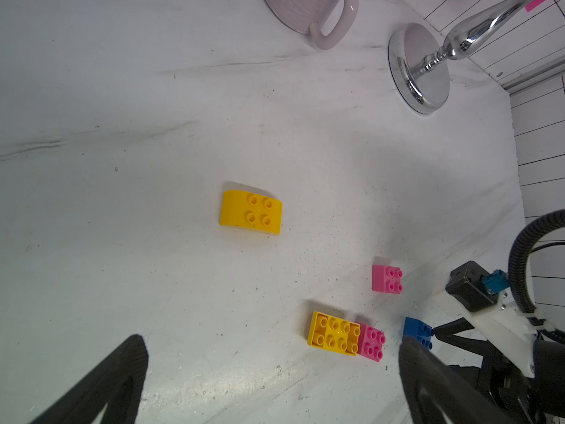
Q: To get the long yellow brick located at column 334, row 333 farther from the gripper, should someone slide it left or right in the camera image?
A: right
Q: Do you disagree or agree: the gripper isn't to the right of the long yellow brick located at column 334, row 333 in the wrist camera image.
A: agree
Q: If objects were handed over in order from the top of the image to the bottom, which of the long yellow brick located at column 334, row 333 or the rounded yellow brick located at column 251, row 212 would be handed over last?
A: the long yellow brick
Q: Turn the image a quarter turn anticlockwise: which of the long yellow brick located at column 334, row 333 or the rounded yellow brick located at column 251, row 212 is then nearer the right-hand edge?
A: the long yellow brick
